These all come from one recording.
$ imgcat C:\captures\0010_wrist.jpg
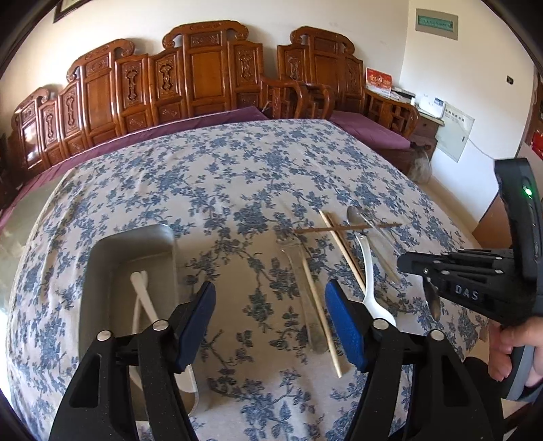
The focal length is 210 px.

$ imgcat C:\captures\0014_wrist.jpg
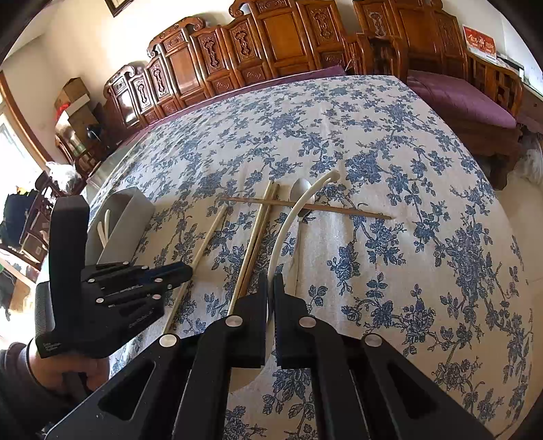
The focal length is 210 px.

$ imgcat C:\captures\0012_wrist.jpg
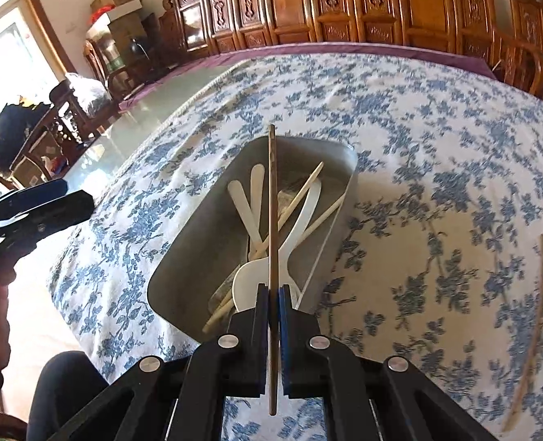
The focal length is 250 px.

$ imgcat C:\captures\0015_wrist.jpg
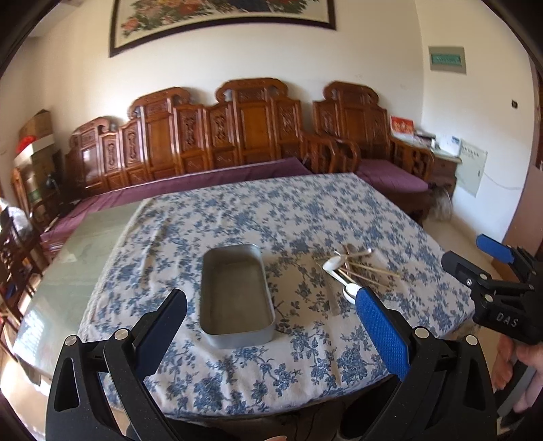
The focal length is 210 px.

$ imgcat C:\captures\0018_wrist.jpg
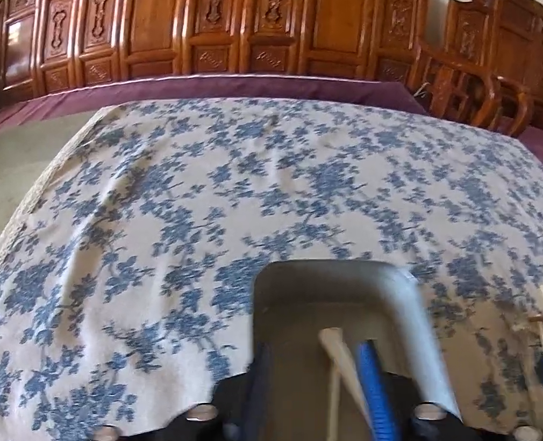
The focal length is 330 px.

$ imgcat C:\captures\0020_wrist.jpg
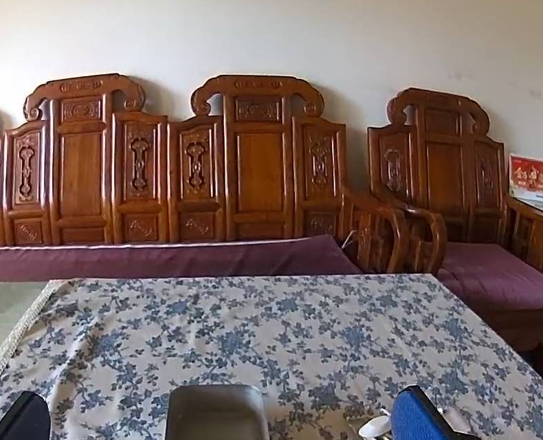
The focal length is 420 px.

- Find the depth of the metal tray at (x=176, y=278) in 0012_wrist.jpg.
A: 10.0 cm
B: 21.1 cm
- B
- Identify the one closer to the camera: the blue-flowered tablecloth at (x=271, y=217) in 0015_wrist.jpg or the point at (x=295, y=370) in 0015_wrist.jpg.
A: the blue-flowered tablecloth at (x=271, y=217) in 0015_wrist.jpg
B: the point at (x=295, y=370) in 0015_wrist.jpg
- B
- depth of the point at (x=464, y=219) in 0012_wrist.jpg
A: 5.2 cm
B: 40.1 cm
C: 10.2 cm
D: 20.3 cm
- D
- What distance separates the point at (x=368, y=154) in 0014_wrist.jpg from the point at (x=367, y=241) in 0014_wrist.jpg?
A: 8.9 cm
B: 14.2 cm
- B
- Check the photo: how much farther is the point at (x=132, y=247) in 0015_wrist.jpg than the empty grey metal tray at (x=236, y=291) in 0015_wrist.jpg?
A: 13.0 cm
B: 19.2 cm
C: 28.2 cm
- A
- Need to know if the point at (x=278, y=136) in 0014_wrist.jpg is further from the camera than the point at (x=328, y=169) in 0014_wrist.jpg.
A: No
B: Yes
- B
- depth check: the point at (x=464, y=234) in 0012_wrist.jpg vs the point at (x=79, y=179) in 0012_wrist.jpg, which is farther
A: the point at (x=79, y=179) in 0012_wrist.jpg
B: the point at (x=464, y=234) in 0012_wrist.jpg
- A
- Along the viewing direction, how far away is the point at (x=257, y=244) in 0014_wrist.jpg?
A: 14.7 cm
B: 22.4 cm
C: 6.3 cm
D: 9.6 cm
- B
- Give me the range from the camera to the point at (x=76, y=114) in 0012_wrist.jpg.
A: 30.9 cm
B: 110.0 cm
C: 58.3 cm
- B
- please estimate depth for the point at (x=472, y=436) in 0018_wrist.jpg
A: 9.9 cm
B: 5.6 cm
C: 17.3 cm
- B
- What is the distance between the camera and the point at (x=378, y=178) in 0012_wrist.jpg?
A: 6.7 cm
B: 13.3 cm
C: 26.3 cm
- C
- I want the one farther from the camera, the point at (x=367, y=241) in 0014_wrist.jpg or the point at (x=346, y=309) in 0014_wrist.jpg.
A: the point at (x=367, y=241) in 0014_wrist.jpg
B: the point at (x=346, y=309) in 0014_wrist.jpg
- A
